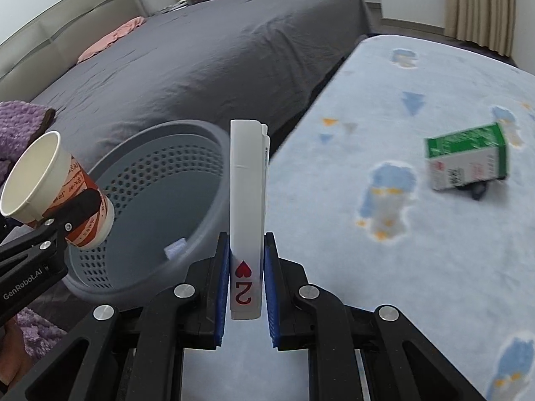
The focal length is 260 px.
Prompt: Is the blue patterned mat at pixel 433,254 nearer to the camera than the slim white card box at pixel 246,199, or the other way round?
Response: The slim white card box sits closer.

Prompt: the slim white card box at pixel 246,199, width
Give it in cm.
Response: Something like 1.5cm.

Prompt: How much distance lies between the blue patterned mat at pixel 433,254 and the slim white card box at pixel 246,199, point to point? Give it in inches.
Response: ~6.4in

